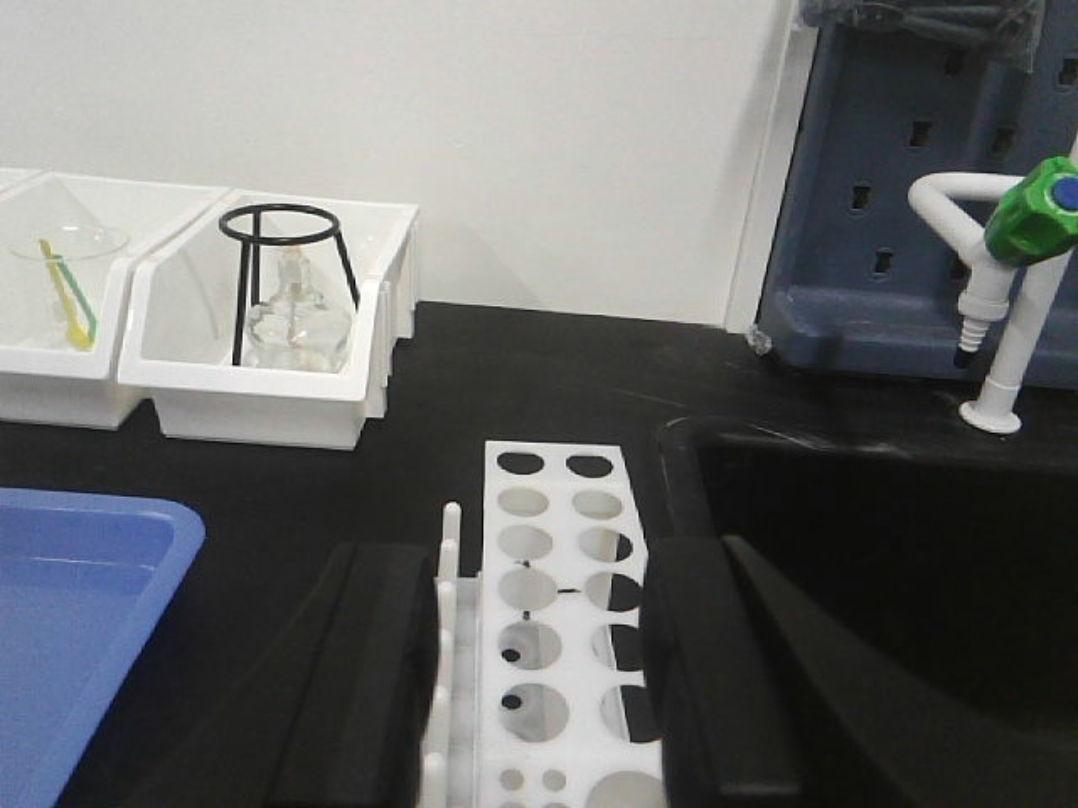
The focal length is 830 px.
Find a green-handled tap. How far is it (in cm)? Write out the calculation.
Location: (1031, 228)
Edges: (1030, 172), (1030, 263)
Span in the image = 263 - 172 = 91 px
Physical span ≈ 4.6 cm
Distance from the camera = focal length × physical span / span in the image = 830 × 4.6 / 91 = 42.0 cm
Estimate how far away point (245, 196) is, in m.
0.692
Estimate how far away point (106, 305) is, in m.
0.534
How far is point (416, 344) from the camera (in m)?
0.720
